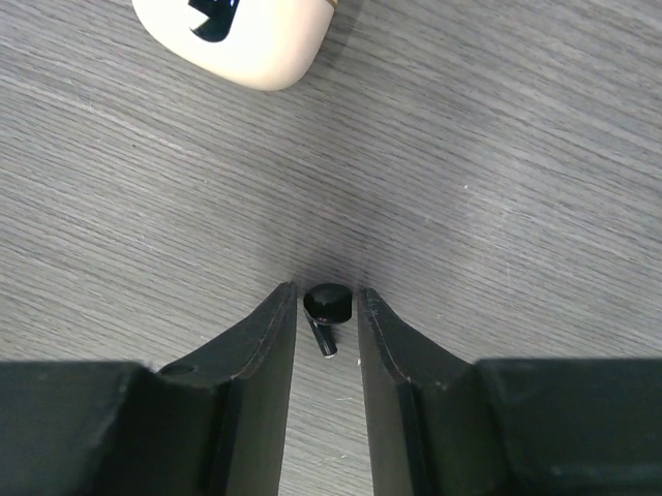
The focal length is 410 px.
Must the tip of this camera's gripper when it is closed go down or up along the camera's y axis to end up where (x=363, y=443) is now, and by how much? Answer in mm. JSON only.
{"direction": "down", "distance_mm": 67}

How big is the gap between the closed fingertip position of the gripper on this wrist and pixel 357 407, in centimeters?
5.4

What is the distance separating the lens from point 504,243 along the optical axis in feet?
0.460

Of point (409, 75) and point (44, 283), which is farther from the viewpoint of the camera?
point (44, 283)

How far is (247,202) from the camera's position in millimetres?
142

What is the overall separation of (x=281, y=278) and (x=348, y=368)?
46mm

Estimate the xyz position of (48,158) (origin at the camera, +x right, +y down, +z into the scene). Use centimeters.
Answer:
(-10.1, -3.1, 14.2)

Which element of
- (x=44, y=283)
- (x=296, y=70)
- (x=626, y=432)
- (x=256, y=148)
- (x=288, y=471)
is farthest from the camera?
(x=288, y=471)

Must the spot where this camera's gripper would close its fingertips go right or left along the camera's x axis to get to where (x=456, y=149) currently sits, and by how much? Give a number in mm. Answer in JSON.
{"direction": "right", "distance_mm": 43}

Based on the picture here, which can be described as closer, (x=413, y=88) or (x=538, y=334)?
(x=413, y=88)

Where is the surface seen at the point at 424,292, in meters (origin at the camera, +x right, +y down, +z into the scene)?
(0.034, 0.017, 0.148)

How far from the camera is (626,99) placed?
12.3cm

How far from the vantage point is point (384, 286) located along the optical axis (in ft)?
0.488

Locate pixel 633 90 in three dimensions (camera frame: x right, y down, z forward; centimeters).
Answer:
(9.1, -4.8, 12.2)

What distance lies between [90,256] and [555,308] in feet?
0.575

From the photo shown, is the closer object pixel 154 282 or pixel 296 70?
pixel 296 70

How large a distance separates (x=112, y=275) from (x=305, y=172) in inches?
3.39

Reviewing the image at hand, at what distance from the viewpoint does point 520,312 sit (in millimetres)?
148

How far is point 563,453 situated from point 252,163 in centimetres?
12.5

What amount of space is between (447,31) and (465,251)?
0.071 metres

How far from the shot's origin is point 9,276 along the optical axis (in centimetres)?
15.9

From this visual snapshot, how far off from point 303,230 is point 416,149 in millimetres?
47

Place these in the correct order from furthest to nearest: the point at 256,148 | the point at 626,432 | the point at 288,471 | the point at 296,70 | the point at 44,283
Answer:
the point at 288,471, the point at 44,283, the point at 256,148, the point at 296,70, the point at 626,432

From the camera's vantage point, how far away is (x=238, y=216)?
144mm

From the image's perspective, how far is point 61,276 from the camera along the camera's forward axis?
15.7cm

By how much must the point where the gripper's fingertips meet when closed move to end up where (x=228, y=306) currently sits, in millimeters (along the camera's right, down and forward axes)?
(-38, 5, 7)

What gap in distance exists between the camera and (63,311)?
16.3cm
